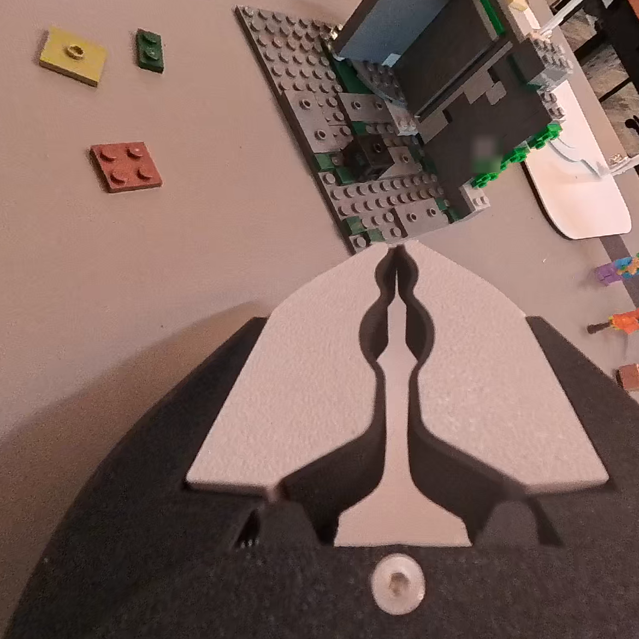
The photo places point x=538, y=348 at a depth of 8.2 cm.
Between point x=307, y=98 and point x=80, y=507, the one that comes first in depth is point x=80, y=507.
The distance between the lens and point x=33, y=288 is 13.6 cm.
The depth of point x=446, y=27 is 20.1 cm.
